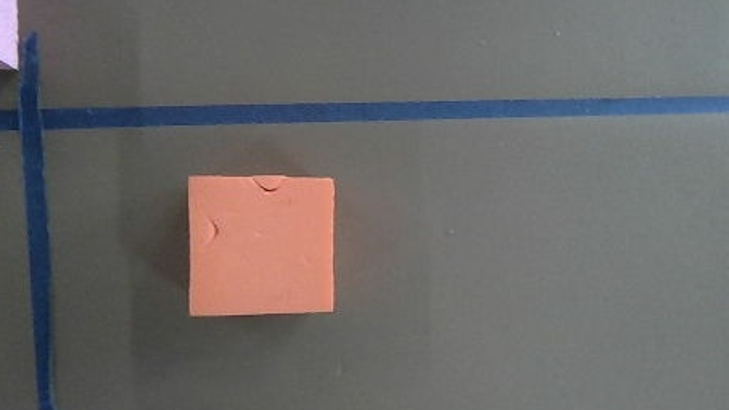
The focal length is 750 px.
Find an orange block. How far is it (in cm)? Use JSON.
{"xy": [261, 227], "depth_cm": 31.7}
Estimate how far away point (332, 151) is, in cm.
38.3
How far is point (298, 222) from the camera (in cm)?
32.1
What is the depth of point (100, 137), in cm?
35.6
